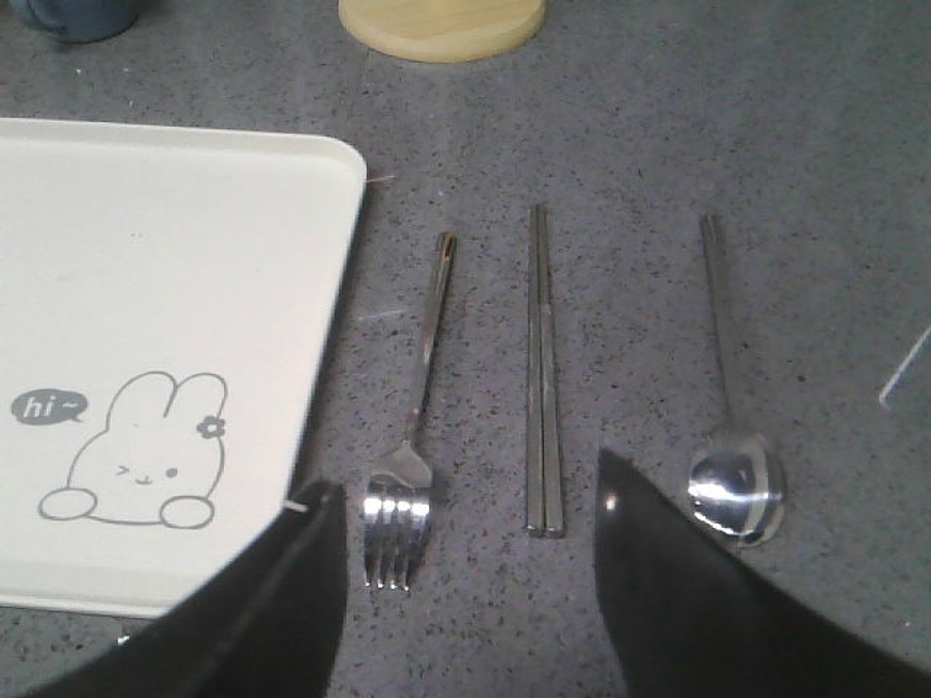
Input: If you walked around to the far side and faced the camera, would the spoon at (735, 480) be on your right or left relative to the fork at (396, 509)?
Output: Left
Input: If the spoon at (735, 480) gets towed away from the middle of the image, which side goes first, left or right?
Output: Right
